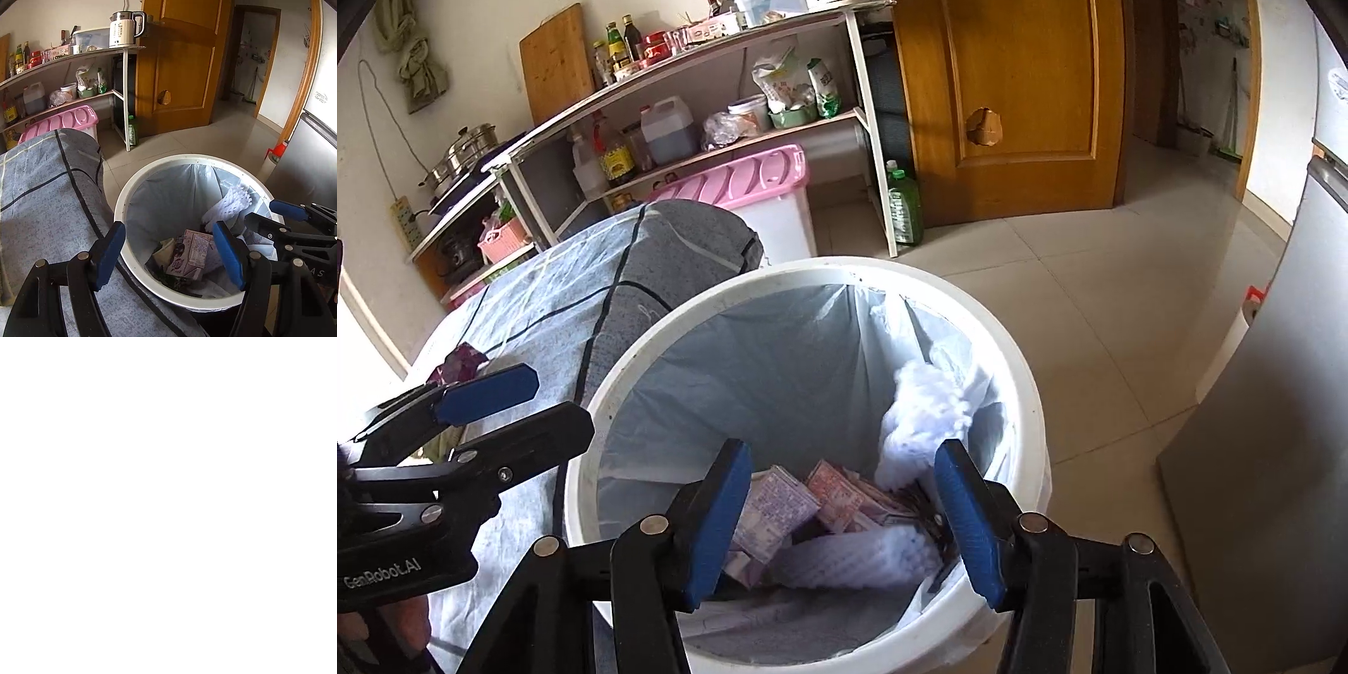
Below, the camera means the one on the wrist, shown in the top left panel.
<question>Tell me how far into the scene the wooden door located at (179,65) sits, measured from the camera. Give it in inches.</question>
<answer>Around 40.2 in.</answer>
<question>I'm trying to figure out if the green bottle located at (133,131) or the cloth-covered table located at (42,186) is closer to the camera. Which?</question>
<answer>The closer one is the cloth-covered table.</answer>
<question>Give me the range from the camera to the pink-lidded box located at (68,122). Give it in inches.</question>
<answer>The depth is 31.4 in.</answer>
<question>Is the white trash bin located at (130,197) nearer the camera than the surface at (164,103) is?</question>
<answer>Yes.</answer>
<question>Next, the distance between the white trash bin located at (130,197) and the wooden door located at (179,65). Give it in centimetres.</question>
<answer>Roughly 116.5 cm.</answer>
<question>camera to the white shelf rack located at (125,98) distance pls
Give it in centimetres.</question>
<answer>The depth is 87.6 cm.</answer>
